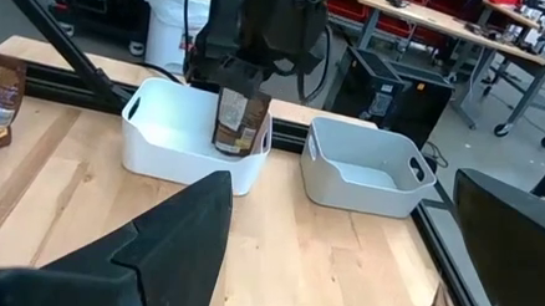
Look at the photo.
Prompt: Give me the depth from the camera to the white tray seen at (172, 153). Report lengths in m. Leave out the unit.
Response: 0.496

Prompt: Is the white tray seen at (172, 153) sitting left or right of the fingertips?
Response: left

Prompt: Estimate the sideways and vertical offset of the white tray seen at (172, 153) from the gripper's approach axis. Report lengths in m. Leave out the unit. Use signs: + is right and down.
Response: (-0.170, 0.159)

